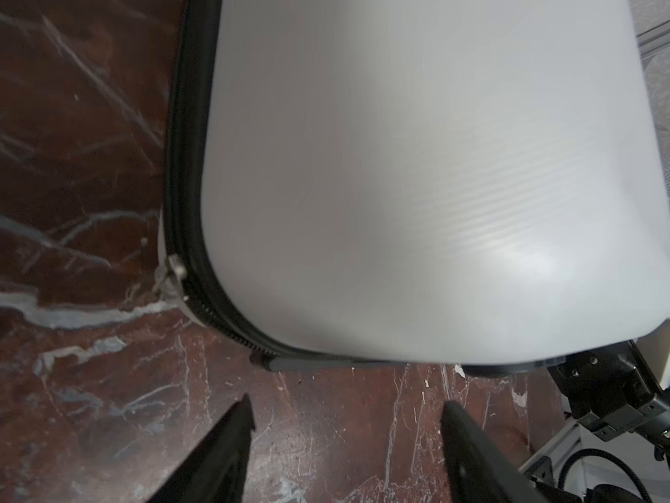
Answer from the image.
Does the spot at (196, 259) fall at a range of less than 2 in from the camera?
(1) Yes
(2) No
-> 2
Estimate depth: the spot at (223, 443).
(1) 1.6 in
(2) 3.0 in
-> 2
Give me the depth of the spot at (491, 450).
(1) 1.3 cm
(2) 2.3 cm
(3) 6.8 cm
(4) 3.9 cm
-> 3
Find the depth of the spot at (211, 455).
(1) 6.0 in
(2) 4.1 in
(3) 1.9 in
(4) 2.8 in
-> 4
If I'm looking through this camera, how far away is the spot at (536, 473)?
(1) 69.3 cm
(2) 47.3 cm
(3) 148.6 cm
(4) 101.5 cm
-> 2
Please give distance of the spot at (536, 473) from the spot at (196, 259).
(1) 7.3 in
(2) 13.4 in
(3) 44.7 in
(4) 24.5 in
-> 4
